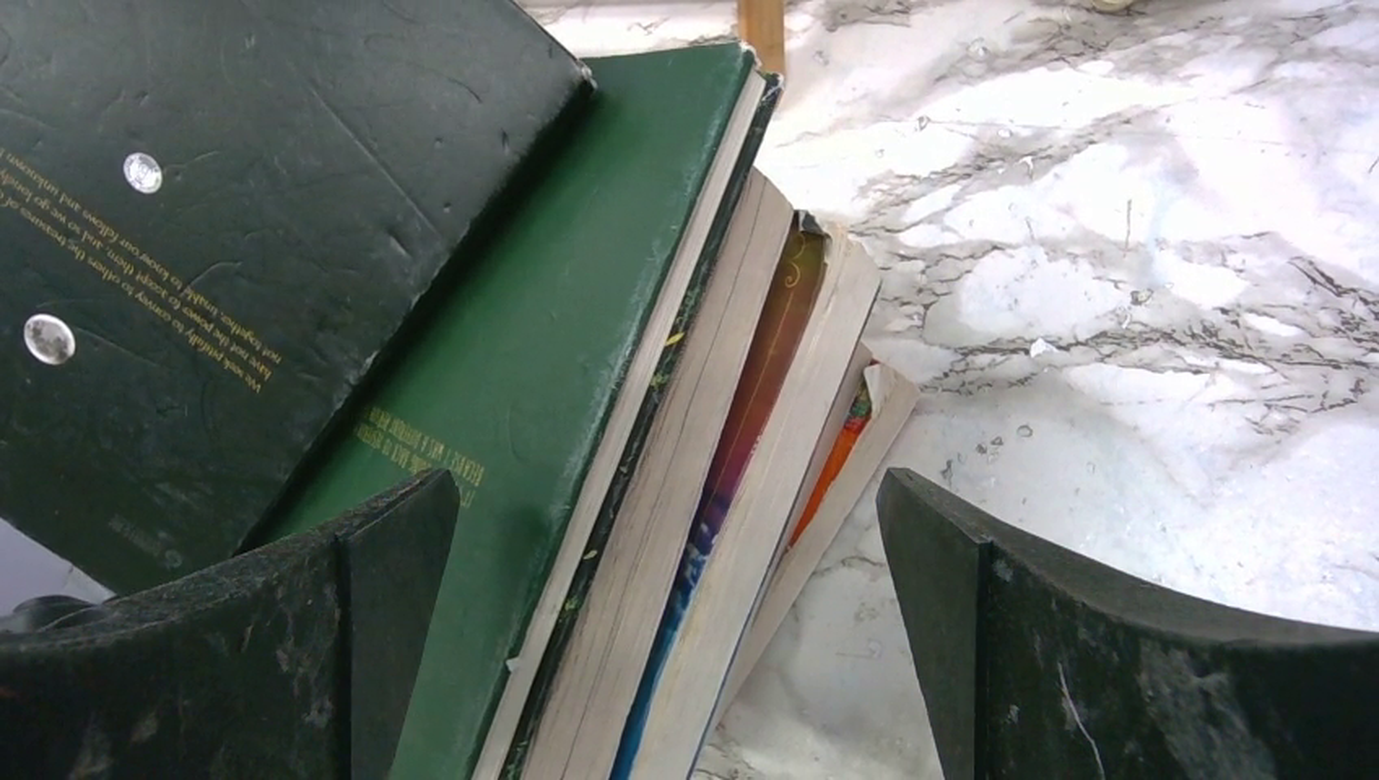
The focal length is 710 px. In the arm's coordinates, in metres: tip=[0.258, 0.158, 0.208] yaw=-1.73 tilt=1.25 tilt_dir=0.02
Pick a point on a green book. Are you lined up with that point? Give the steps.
Green book: pixel (509, 398)
Going straight down, the gripper lands at: (894, 558)
Offset right in the picture ≈ -0.039 m
Offset up in the picture ≈ 0.023 m
Picture right, in the arm's axes = (cos(yaw), sin(yaw)) = (cos(-1.73), sin(-1.73)) = (-0.159, -0.987)
Picture up, in the arm's axes = (-sin(yaw), cos(yaw)) = (0.987, -0.159)
Move = offset right × picture right + offset up × picture up = -0.039 × (-0.159, -0.987) + 0.023 × (0.987, -0.159) = (0.029, 0.035) m
New position = tip + move = (0.258, 0.158) + (0.029, 0.035) = (0.287, 0.193) m
Distance to move = √(0.029² + 0.035²) = 0.045 m
Lined up (within 0.02 m)? 0.045 ≥ 0.02, so no
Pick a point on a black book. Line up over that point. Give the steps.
Black book: pixel (265, 150)
Going straight down, the gripper lands at: (894, 558)
Offset right in the picture ≈ -0.089 m
Offset up in the picture ≈ 0.087 m
Picture right, in the arm's axes = (cos(yaw), sin(yaw)) = (cos(-1.73), sin(-1.73)) = (-0.159, -0.987)
Picture up, in the arm's axes = (-sin(yaw), cos(yaw)) = (0.987, -0.159)
Move = offset right × picture right + offset up × picture up = -0.089 × (-0.159, -0.987) + 0.087 × (0.987, -0.159) = (0.100, 0.074) m
New position = tip + move = (0.258, 0.158) + (0.100, 0.074) = (0.358, 0.232) m
Distance to move = √(0.100² + 0.074²) = 0.124 m
Lined up before moving (within 0.02 m)? 0.124 ≥ 0.02, so no
